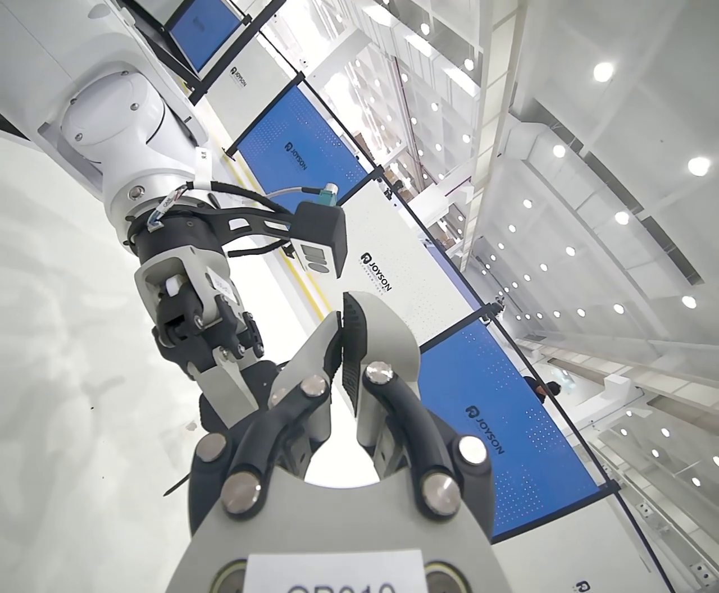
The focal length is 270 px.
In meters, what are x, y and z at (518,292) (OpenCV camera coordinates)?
(4.231, -0.079, 6.643)

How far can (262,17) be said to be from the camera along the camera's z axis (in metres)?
0.581

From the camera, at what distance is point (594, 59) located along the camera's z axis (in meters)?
2.482

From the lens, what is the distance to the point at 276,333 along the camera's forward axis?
0.540 metres

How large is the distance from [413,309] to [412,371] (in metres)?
2.046

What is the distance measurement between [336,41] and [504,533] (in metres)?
6.418

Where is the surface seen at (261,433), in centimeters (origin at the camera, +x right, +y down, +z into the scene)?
(-2.2, 3.5, 6.8)

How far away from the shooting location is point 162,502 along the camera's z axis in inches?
9.19

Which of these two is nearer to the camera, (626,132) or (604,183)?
(626,132)

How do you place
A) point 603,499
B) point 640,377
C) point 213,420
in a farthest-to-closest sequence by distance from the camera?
point 640,377 > point 603,499 > point 213,420

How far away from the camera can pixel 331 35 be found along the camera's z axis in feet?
13.960

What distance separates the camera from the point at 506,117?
392.8 centimetres

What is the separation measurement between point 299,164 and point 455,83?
10.259 feet

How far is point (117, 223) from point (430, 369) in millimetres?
2110

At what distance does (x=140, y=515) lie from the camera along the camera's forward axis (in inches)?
8.42

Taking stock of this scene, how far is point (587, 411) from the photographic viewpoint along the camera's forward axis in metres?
4.361

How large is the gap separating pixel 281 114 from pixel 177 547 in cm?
251.1

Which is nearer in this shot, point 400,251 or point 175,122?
point 175,122

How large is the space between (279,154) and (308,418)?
239.0cm

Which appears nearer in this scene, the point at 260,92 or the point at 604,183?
the point at 260,92

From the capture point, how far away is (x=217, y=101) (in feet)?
7.444

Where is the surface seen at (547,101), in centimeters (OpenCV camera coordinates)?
(266.2, -261.7, 334.6)

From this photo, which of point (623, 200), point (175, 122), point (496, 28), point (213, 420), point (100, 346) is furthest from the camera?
point (623, 200)
